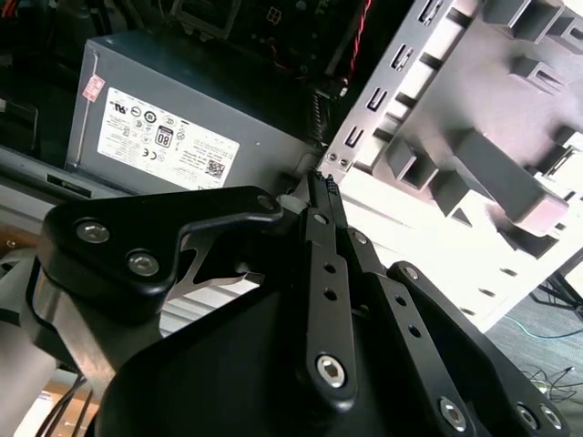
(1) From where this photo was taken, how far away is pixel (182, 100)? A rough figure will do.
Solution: 20 cm
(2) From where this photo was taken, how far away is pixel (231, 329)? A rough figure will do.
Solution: 7 cm
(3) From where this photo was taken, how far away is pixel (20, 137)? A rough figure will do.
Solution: 22 cm
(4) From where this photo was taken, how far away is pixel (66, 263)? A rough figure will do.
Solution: 7 cm
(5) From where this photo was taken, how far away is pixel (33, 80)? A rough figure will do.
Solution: 33 cm
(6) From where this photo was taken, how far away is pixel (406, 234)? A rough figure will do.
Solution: 43 cm
